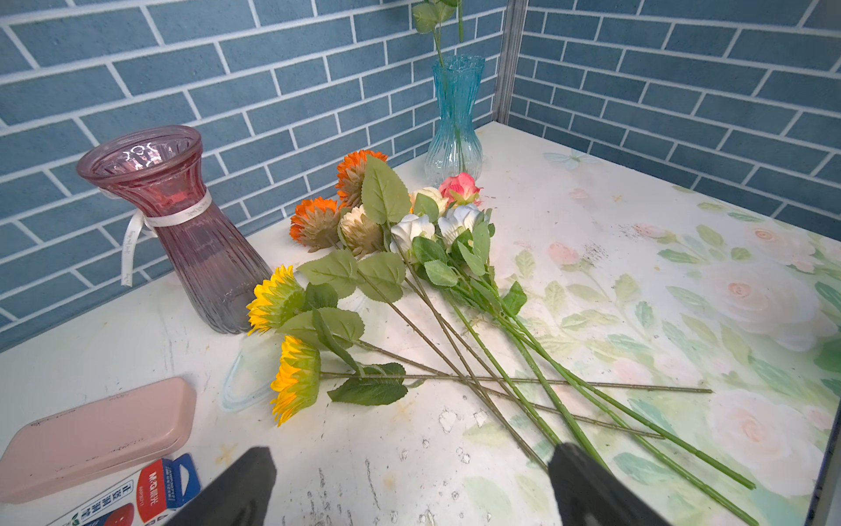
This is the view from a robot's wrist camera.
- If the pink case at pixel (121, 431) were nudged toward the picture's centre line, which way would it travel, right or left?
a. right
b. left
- a
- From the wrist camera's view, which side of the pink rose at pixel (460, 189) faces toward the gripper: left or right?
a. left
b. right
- a
